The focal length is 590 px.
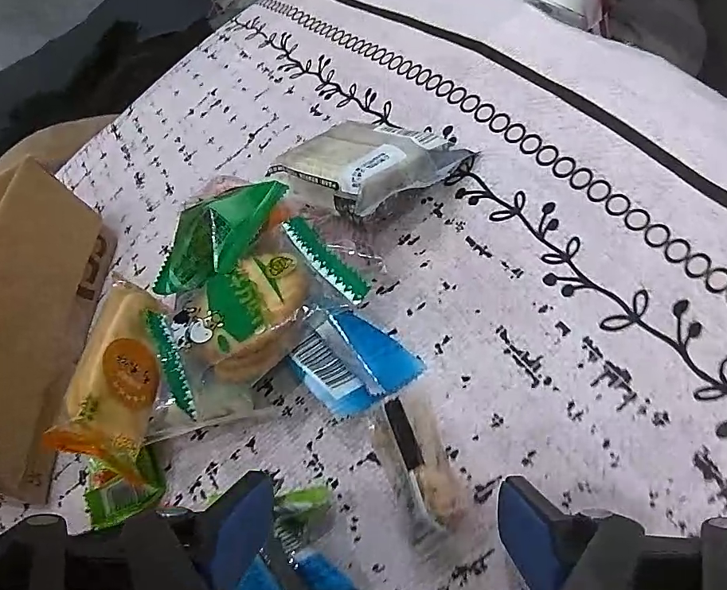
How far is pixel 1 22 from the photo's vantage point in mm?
1494

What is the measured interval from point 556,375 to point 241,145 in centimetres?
26.0

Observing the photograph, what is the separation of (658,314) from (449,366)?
0.257 ft

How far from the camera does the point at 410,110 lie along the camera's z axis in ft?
0.97

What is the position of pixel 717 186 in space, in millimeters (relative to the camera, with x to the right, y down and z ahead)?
(134, -44, 194)

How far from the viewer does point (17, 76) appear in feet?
5.16

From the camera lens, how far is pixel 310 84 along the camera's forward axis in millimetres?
370

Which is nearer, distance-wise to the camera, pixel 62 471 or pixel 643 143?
pixel 643 143

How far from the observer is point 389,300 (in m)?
0.24

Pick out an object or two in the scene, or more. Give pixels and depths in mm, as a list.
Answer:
- blue packet (289, 586): 174 mm

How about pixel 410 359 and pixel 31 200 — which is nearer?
pixel 410 359

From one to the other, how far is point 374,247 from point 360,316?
3.2 cm

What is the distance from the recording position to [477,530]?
17.4 cm

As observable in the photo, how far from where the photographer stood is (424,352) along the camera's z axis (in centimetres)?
22.4

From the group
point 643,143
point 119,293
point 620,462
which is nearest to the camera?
point 620,462

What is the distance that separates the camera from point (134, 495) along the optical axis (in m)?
0.23

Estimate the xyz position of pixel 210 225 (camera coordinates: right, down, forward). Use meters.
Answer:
(-0.062, -0.029, 0.235)

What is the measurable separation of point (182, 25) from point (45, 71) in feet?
1.53
